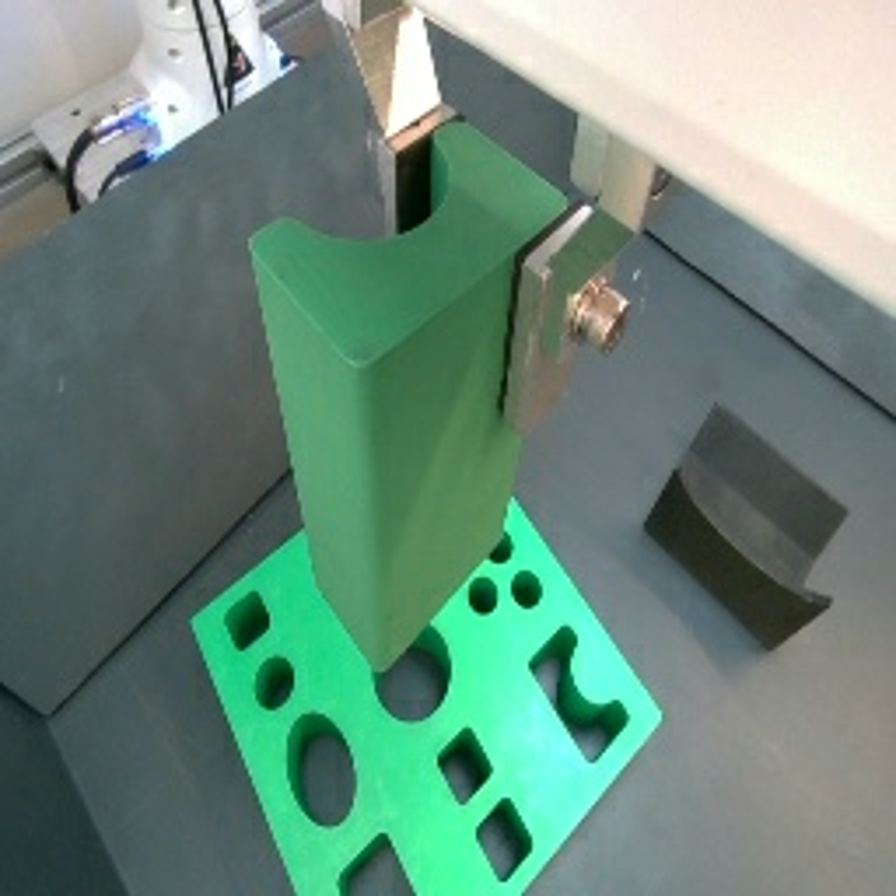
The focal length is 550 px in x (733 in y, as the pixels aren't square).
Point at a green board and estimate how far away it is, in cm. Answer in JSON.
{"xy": [477, 796], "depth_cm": 33.6}
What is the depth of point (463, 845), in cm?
32.5
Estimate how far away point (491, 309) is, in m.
0.126
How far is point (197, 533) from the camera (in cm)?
42.5
